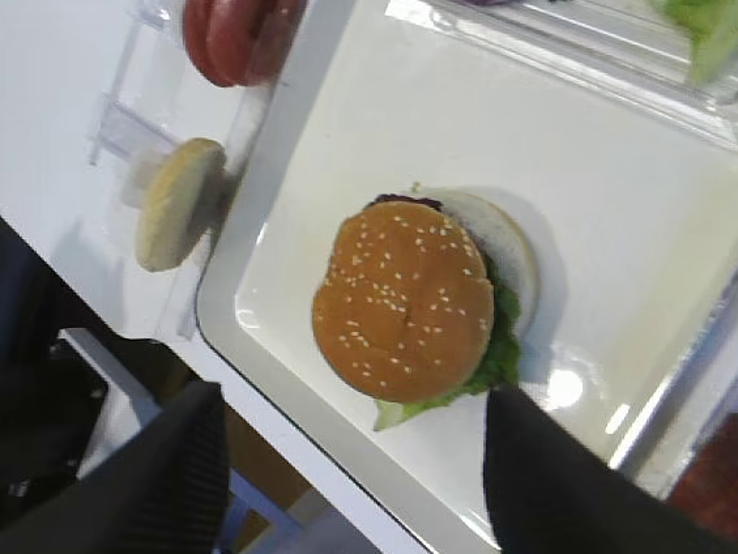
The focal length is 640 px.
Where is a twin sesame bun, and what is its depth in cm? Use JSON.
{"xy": [402, 309], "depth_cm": 26.1}
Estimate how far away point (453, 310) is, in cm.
25.4
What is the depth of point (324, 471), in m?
0.37
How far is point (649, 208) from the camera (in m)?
0.27
